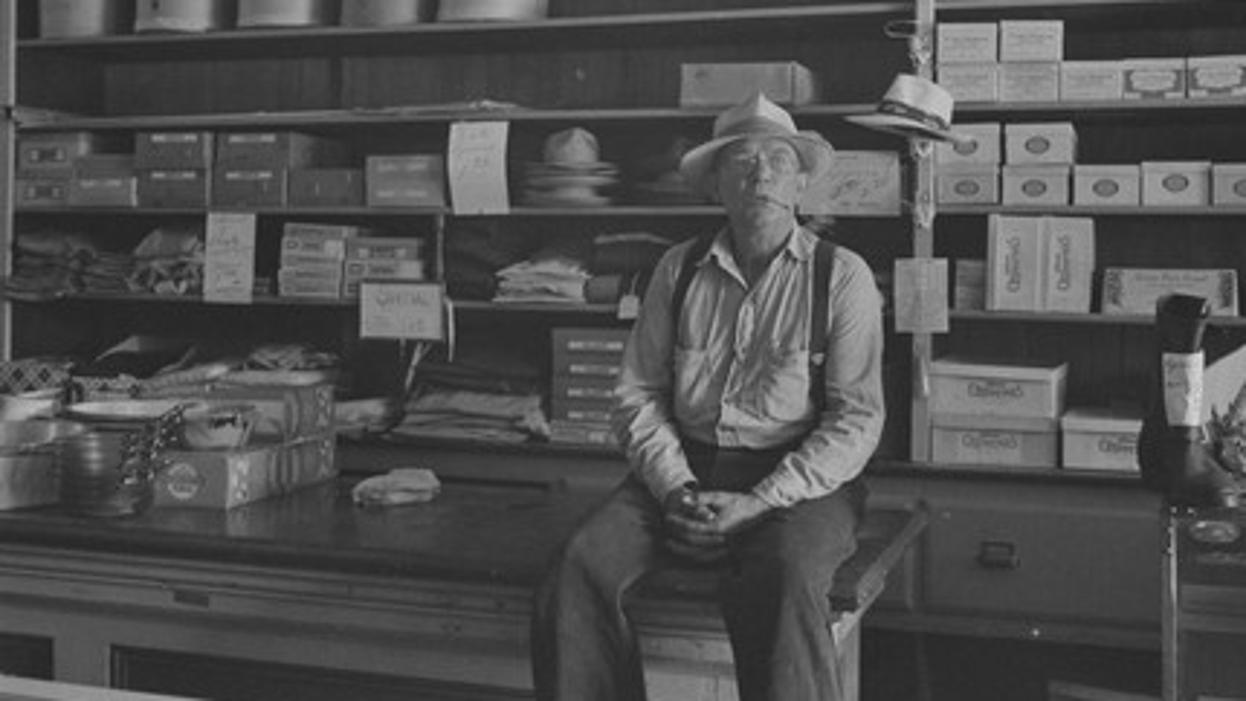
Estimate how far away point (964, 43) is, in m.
3.635
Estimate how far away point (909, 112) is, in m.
2.881
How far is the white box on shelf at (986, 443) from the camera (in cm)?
360.0
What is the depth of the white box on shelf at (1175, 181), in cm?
352.9
